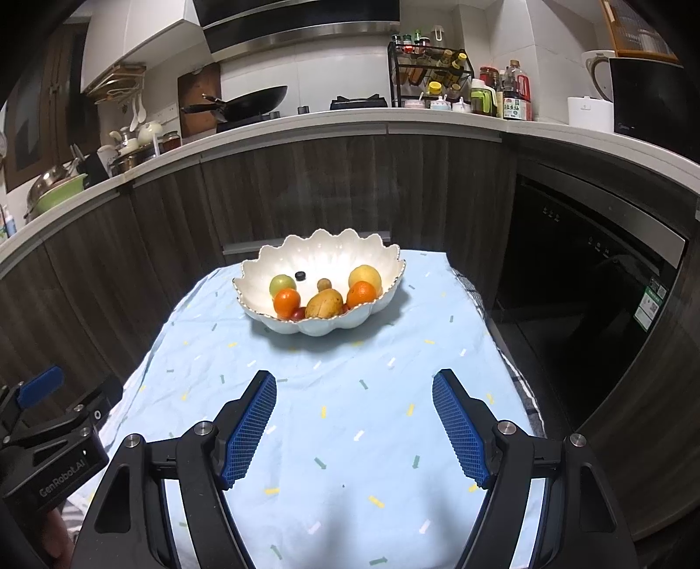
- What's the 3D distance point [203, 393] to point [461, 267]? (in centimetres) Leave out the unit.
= 86
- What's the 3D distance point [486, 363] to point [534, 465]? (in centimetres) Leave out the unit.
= 28
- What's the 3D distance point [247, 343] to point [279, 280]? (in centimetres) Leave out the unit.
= 12
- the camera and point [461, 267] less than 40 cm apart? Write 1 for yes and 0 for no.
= 0
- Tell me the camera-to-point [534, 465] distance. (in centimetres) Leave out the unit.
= 6
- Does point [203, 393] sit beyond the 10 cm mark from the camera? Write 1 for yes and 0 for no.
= 1
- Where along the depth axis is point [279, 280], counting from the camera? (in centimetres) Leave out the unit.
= 44
